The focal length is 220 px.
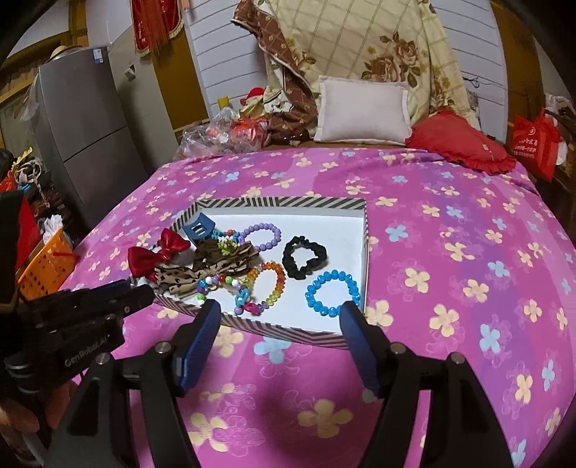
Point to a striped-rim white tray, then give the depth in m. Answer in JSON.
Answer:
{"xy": [288, 333], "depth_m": 0.197}

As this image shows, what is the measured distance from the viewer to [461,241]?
10.13 inches

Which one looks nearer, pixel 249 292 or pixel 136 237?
pixel 249 292

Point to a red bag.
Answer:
(533, 144)

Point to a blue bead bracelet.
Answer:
(332, 289)

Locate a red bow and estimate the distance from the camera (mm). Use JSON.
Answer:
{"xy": [143, 261], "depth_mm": 273}

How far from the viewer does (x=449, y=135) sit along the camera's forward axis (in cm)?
48.6

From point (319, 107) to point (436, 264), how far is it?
88.3cm

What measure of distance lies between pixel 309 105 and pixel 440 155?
1.979 feet

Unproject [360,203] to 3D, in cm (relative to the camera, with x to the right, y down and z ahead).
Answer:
(13.1, -6.8, 32.6)

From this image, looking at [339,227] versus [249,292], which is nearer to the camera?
[249,292]

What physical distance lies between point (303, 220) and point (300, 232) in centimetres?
3.1

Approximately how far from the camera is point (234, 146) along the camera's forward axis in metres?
0.877

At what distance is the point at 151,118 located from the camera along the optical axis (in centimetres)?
129.1

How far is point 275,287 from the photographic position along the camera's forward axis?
0.872ft

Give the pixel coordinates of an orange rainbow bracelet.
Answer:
[273, 283]

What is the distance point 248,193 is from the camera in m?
0.468

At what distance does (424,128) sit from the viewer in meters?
0.586

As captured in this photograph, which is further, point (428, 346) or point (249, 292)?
point (249, 292)

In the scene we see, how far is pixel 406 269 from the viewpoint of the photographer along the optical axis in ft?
0.821

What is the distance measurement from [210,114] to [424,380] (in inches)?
58.17

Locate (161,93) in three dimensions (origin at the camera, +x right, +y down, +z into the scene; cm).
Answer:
(-80.2, -105.0, 108.3)

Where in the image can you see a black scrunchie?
(304,257)
